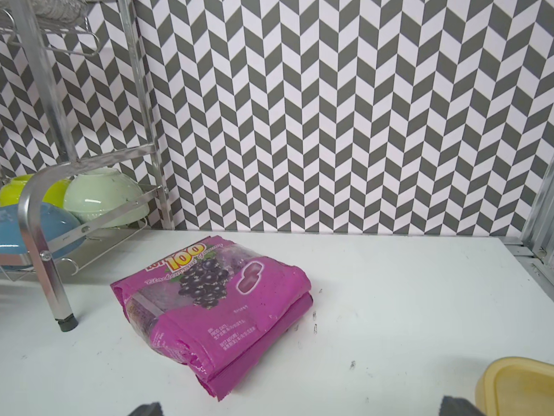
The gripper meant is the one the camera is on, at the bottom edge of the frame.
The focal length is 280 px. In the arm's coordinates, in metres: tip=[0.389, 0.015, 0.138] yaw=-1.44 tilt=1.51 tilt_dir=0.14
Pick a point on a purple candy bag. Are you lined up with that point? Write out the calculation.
Purple candy bag: pixel (214, 305)
Where the gripper would land if lowered straight down: below the image
Gap right in the image ≈ -0.063 m
Gap up in the image ≈ 0.137 m
Image right, in the arm's axes = (cos(yaw), sin(yaw)) = (cos(-1.44), sin(-1.44)) = (0.130, -0.991)
Image up, in the arm's axes = (-sin(yaw), cos(yaw)) = (0.991, 0.130)
Move = gap right * image right + gap up * image up = -0.063 * (0.130, -0.991) + 0.137 * (0.991, 0.130) = (0.128, 0.080) m
New position = tip + move = (0.389, 0.015) + (0.128, 0.080) = (0.517, 0.095) m
Distance to move = sqrt(0.128^2 + 0.080^2) = 0.151 m
Lined up (within 0.02 m)? 0.151 >= 0.02, so no
